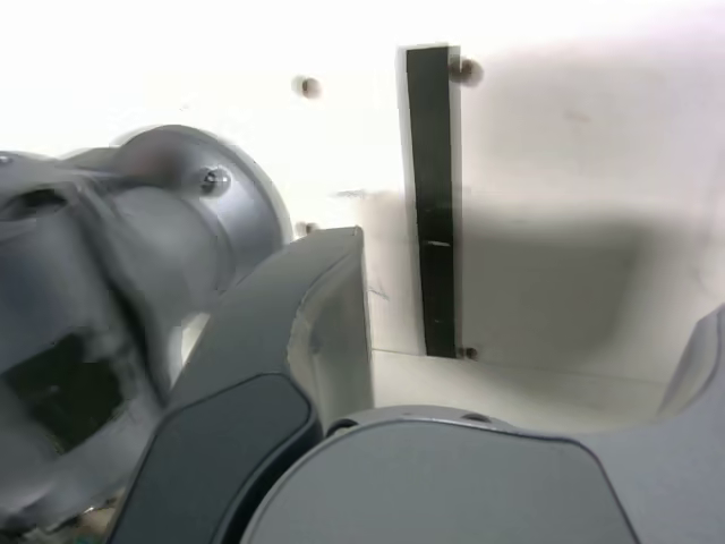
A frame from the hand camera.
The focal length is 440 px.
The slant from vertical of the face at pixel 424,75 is 90°.
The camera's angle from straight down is 37°.
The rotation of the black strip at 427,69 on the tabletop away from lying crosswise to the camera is 83°.
